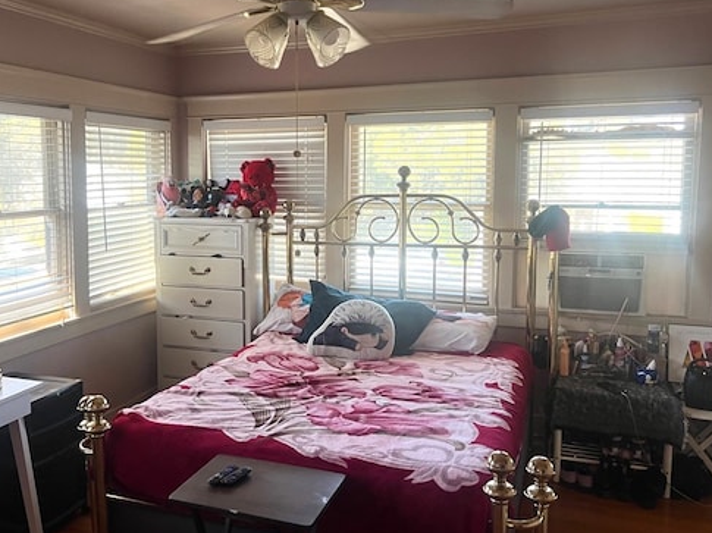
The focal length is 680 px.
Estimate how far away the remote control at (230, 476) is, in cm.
207.6
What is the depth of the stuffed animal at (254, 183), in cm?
430.1
